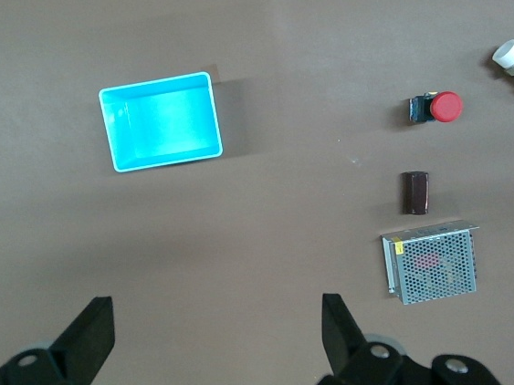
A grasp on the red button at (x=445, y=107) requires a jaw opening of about 3.9 centimeters.
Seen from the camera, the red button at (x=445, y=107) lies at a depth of 44.1 centimeters.
